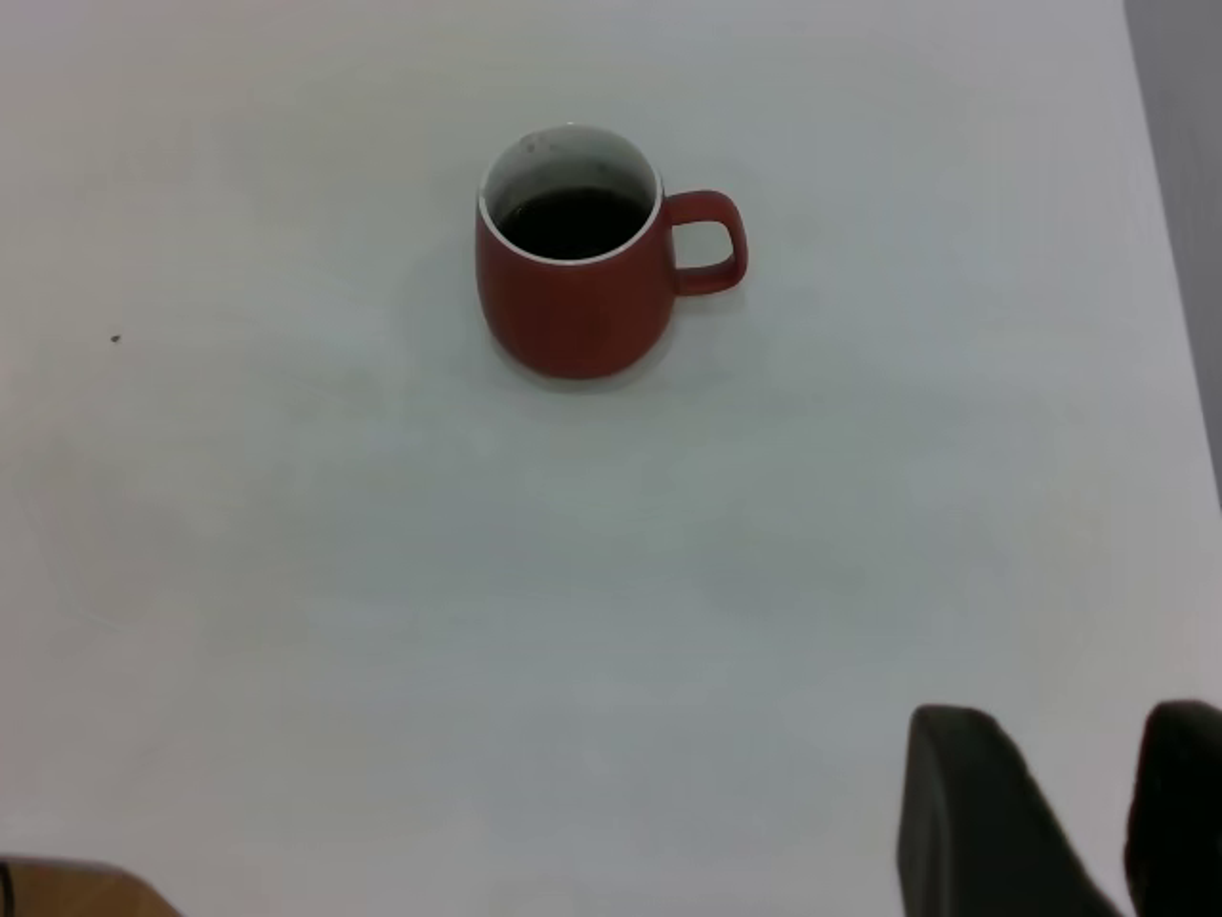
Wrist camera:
> What's the actual width across the cup at column 569, row 316? Give it in cm.
about 10.6 cm
> What distance is the cup at column 569, row 316 from the camera at? Give it in cm.
about 51.4 cm
> Estimate the camera's range to the handle at column 697, row 205. Give it in cm.
about 52.5 cm
